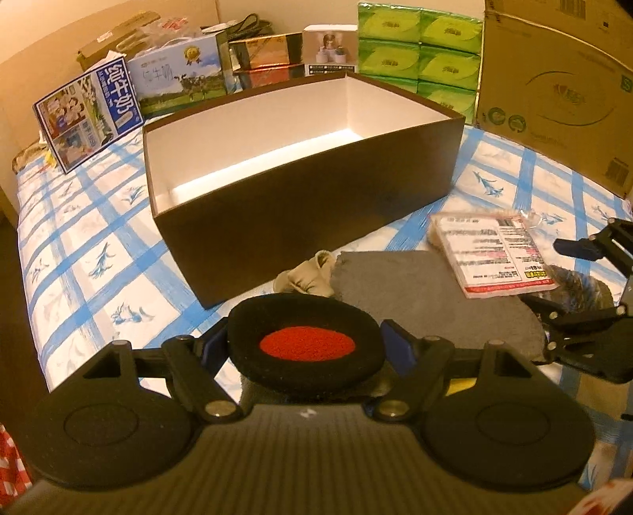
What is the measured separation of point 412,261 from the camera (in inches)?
9.72

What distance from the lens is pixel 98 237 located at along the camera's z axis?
36.1 cm

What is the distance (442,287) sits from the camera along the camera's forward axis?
0.726 ft

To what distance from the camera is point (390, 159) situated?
0.27 meters

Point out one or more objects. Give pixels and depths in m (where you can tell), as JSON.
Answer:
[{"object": "bed", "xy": [91, 254], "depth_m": 0.338}, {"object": "large cardboard carton", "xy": [554, 91]}, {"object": "grey cloth", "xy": [419, 292], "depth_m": 0.218}]

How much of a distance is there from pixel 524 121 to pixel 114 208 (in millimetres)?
783

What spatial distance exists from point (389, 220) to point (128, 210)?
1.248 ft

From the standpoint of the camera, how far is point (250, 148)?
0.44 meters

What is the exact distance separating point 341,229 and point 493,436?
10.18 inches

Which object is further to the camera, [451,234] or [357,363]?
[451,234]

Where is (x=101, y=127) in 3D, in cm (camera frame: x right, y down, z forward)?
(-54.2, -32.6, 58.9)

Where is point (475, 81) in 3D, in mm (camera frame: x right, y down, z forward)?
(347, -349, 462)

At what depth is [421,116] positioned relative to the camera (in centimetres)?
34.4

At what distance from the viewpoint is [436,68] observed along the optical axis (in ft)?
1.57

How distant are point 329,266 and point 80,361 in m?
0.28

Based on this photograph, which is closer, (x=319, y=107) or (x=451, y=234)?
(x=451, y=234)

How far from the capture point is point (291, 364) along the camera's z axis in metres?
0.12
